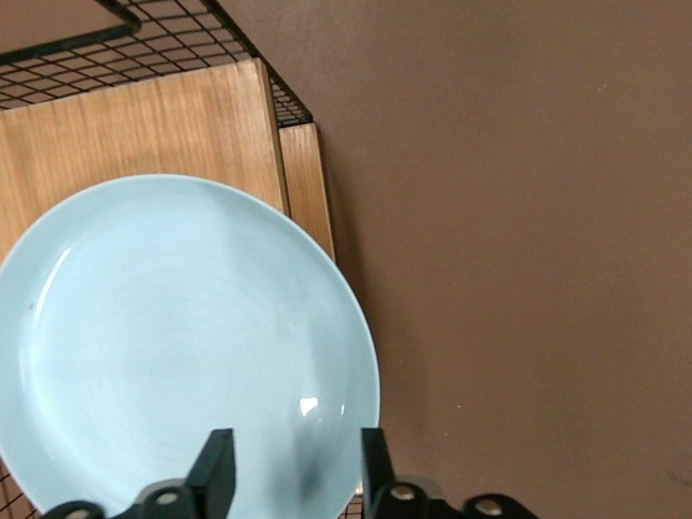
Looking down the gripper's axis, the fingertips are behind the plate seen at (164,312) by 5.5 centimetres.
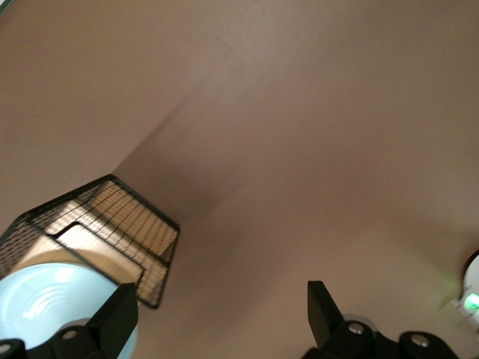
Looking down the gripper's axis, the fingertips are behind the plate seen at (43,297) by 18.5 centimetres.
